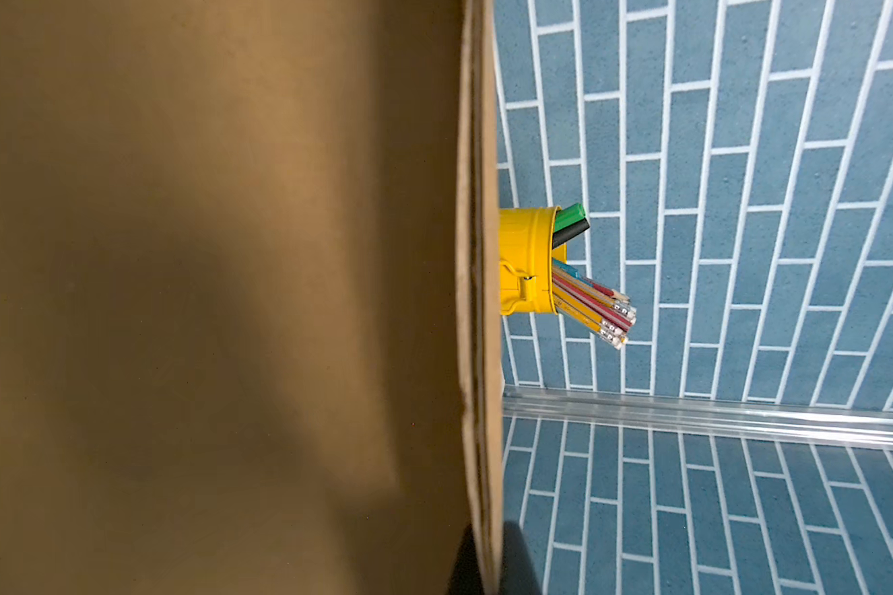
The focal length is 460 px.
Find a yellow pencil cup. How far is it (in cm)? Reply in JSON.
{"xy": [526, 254], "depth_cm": 38.2}
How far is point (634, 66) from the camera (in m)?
0.443
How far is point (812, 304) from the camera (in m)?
0.543
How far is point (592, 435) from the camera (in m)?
0.694
